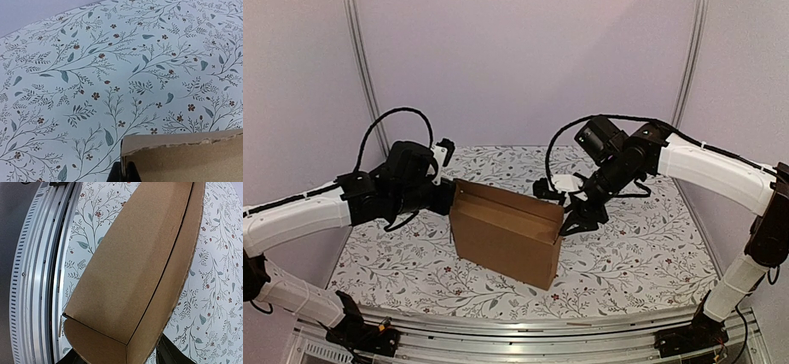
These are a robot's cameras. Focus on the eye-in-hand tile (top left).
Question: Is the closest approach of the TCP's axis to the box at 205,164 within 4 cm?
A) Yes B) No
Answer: B

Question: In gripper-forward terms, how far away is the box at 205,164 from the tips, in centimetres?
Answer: 1.5 cm

